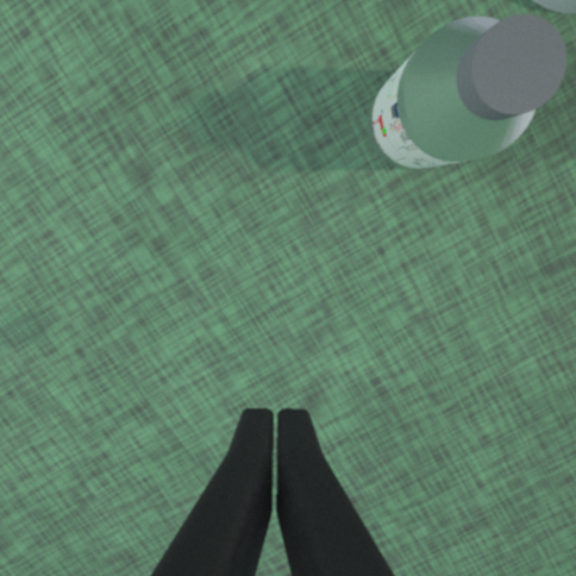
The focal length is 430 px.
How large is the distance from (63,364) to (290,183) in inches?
7.47

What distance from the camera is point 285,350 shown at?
11.12 inches

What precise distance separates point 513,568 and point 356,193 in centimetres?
29.1

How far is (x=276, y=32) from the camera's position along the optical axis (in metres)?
0.239

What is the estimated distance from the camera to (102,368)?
11.23 inches

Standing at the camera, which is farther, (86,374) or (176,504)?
(176,504)

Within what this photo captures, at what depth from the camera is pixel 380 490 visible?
30.6 centimetres

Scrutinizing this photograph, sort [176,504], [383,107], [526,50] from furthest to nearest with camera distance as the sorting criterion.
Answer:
[176,504] → [383,107] → [526,50]

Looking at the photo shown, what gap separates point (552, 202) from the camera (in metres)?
0.261

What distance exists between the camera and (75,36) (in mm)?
240

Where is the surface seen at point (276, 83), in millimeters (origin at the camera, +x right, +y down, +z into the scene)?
(-7, -118, 246)

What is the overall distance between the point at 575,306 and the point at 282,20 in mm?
249

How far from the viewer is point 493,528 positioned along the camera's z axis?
1.024 feet

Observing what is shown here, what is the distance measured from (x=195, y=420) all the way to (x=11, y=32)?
260 millimetres

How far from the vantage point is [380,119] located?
0.711 ft

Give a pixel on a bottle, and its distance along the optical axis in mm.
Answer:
(467, 91), 144 mm

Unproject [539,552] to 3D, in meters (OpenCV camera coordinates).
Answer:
(0.179, 0.188, 0.317)

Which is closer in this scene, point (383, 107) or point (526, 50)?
point (526, 50)
